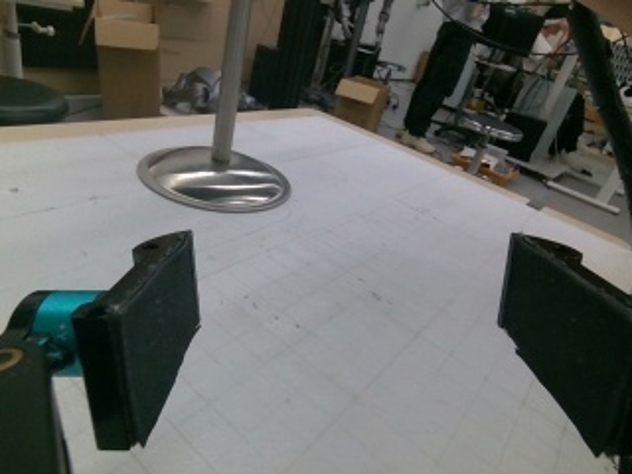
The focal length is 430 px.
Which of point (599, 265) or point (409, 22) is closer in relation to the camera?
point (599, 265)

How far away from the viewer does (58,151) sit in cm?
39.3

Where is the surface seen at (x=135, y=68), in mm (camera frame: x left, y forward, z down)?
(910, 2132, -851)

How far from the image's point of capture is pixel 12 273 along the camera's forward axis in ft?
0.802

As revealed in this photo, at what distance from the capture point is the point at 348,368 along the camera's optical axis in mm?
244

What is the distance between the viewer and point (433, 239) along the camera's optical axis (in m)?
0.421

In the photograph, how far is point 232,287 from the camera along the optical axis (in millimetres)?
282

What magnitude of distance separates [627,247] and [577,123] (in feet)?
11.236

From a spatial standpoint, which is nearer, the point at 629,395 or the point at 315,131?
the point at 629,395

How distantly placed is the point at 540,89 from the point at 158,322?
371.1 cm

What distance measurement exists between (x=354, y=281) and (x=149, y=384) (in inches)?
10.12

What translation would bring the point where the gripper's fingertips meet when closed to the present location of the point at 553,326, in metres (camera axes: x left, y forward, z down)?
(-0.039, -0.030, 0.010)

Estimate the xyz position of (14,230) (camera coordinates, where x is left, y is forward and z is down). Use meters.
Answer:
(0.200, 0.279, -0.005)

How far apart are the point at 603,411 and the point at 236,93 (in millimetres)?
377

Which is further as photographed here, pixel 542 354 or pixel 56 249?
pixel 56 249

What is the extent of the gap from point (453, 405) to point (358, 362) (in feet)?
0.186

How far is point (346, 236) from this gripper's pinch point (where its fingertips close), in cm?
27.0

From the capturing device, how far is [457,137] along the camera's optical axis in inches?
126.27

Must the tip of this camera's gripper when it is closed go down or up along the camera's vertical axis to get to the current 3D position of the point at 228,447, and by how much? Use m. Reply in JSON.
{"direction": "down", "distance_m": 0.085}

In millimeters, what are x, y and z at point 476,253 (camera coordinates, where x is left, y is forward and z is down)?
(-155, 415, 16)

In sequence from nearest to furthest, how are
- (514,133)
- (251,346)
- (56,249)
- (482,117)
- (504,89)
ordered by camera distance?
1. (251,346)
2. (56,249)
3. (514,133)
4. (482,117)
5. (504,89)

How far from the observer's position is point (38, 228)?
286 millimetres

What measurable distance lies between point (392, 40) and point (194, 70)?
183.0 centimetres

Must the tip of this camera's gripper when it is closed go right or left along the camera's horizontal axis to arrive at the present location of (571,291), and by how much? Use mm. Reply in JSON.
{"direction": "right", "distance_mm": 39}

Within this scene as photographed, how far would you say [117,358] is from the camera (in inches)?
2.54

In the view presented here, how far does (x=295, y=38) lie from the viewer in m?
1.709

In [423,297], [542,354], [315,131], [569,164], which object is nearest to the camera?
[542,354]
